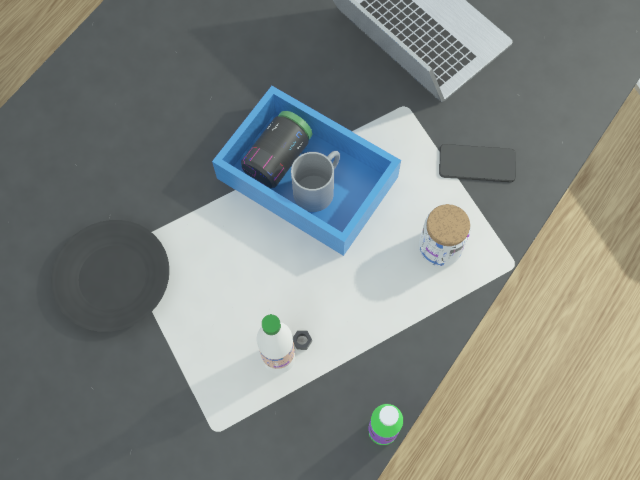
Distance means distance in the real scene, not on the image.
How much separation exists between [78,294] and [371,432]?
604 millimetres

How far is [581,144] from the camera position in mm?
1670

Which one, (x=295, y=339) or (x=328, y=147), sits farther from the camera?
(x=328, y=147)

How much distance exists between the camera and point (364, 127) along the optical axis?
168.8cm

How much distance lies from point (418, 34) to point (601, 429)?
4.107ft

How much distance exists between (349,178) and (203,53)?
0.425 meters

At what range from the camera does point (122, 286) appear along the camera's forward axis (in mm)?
1564

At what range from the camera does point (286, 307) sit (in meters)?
1.550

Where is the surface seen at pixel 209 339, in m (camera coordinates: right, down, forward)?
(-0.204, 0.184, 1.529)

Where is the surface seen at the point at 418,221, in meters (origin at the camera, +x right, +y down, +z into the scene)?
(0.192, -0.036, 1.611)

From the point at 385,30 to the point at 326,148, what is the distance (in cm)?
26.4

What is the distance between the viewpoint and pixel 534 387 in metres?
2.352

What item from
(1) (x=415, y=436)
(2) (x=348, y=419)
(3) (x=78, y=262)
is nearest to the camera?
(2) (x=348, y=419)

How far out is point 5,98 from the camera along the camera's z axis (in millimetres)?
2712

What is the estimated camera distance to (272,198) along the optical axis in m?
1.551

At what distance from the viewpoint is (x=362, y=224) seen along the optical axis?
1.582 meters

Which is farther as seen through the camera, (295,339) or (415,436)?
(415,436)
